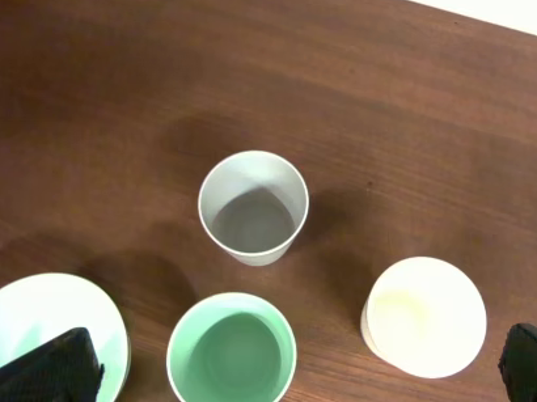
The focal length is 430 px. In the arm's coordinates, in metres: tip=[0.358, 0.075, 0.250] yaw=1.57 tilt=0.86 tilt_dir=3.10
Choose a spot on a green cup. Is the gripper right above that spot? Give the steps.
Green cup: pixel (232, 355)
Where the gripper would land: (287, 368)
Offset right in the image ≈ -0.042 m
Offset up in the image ≈ 0.011 m
Image right, in the arm's axes = (cos(yaw), sin(yaw)) = (cos(1.57), sin(1.57)) = (0.001, 1.000)
Image up, in the arm's axes = (-sin(yaw), cos(yaw)) = (-1.000, 0.001)
Move = offset right × image right + offset up × image up = -0.042 × (0.001, 1.000) + 0.011 × (-1.000, 0.001) = (-0.011, -0.042) m
Goal = tip + move = (0.358, 0.075) + (-0.011, -0.042) = (0.347, 0.033) m
Length of the move = √((-0.011)² + (-0.042)²) = 0.043 m
Lined up (within 0.02 m)? 0.043 ≥ 0.02, so no
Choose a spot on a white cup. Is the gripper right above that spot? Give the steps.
White cup: pixel (253, 193)
Where the gripper would land: (287, 368)
Offset right in the image ≈ -0.032 m
Offset up in the image ≈ 0.139 m
Image right, in the arm's axes = (cos(yaw), sin(yaw)) = (cos(1.57), sin(1.57)) = (0.001, 1.000)
Image up, in the arm's axes = (-sin(yaw), cos(yaw)) = (-1.000, 0.001)
Move = offset right × image right + offset up × image up = -0.032 × (0.001, 1.000) + 0.139 × (-1.000, 0.001) = (-0.139, -0.032) m
Goal = tip + move = (0.358, 0.075) + (-0.139, -0.032) = (0.219, 0.043) m
Length of the move = √((-0.139)² + (-0.032)²) = 0.143 m
Lined up (within 0.02 m)? 0.143 ≥ 0.02, so no
